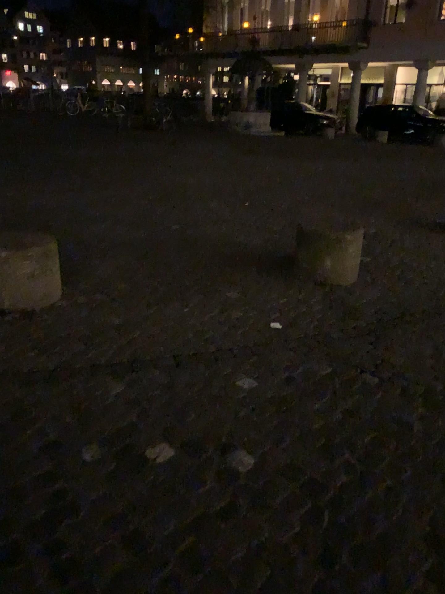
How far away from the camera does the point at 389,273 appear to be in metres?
3.85

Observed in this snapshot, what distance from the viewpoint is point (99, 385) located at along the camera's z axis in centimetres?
233

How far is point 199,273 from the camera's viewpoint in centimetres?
373

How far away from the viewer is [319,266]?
3.58 metres

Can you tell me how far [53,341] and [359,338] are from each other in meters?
1.75

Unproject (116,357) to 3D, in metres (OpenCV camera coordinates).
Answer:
(-0.56, 0.35, 2.59)

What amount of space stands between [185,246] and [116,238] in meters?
0.67

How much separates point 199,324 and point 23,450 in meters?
1.31

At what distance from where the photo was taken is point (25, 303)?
3.06 m

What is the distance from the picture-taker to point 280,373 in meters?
2.47

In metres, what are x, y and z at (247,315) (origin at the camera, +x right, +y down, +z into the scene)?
(0.17, 0.16, 3.09)

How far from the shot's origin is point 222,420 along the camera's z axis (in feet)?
6.83

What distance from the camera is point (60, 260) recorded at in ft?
12.9

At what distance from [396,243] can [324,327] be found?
1962mm

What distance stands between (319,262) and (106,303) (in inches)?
60.5

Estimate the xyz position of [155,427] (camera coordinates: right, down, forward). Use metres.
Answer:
(-0.27, 0.56, 2.02)

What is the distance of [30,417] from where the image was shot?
208cm
